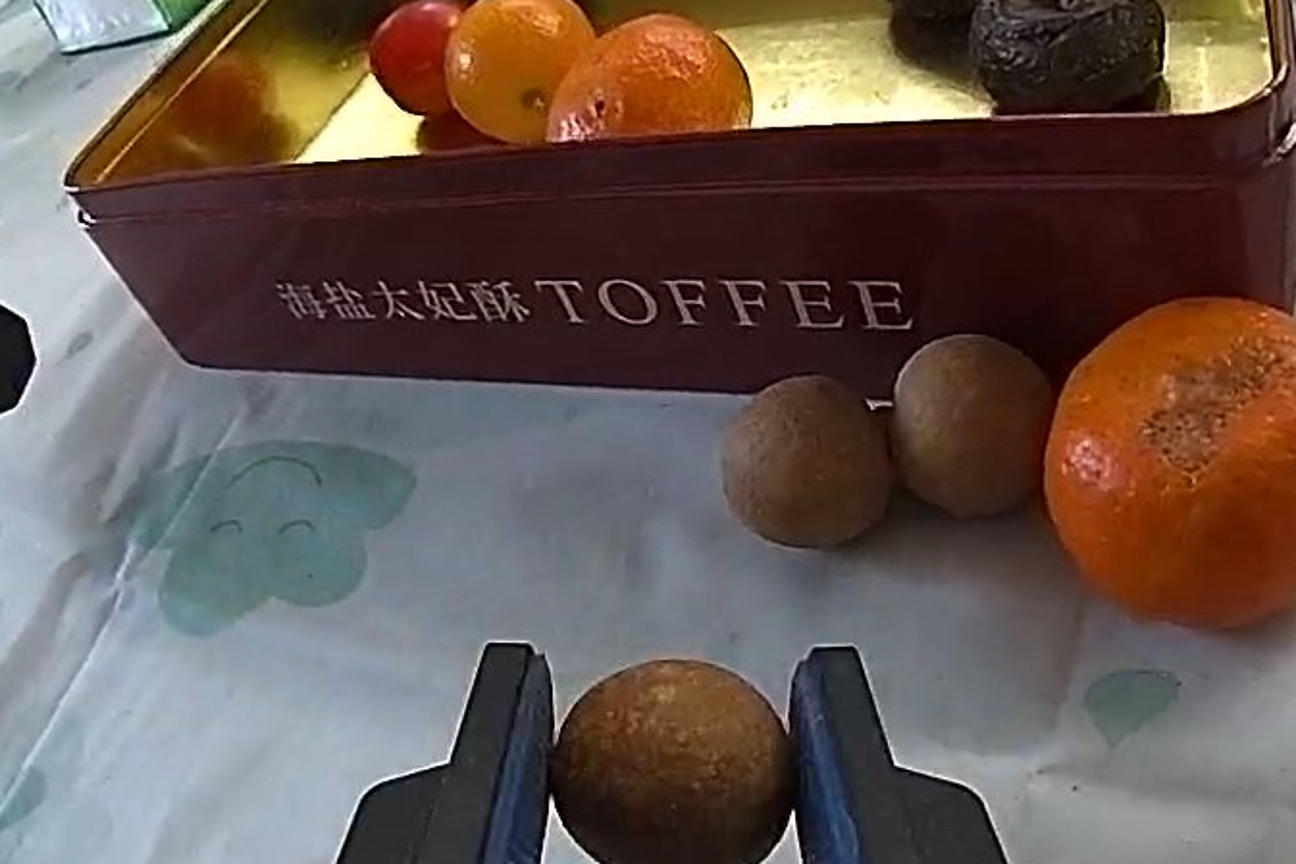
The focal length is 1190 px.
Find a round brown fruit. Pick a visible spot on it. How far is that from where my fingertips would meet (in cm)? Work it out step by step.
Where the fingertips would meet: at (680, 707), depth ≈ 12.9 cm
Round brown fruit: at (798, 457), depth ≈ 15.6 cm
Forward = object depth - fingertip depth = 15.6 - 12.9 = 2.7 cm
Right of the fingertips ≈ 1.6 cm
Down from the fingertips ≈ -2.6 cm
Straight-line distance = √(forward² + right² + down²) = √(2.7² + 1.6² + (-2.6)²) = 4.1 cm
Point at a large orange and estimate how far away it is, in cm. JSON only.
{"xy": [1206, 466], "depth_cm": 12.3}
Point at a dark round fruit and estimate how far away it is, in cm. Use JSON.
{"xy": [1065, 41], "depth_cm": 19.9}
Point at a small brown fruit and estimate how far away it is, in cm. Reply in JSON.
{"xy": [671, 770], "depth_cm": 10.5}
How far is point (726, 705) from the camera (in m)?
0.11
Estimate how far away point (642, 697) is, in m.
0.11
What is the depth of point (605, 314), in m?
0.19
